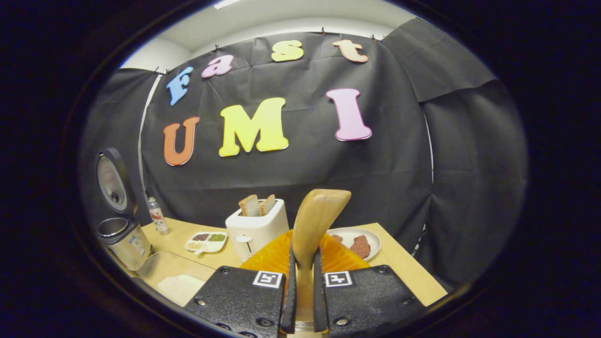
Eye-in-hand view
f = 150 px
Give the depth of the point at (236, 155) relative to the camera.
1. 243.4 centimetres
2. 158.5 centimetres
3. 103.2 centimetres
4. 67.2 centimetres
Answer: 4. 67.2 centimetres
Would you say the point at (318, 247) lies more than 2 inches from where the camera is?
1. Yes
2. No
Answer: 1. Yes
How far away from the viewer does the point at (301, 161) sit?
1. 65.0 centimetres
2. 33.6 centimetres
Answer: 1. 65.0 centimetres
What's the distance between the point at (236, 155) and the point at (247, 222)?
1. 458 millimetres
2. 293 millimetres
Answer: 1. 458 millimetres
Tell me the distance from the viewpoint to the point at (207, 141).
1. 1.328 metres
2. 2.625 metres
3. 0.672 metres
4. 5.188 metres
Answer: 3. 0.672 metres
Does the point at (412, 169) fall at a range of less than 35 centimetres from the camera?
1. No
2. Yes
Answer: 1. No
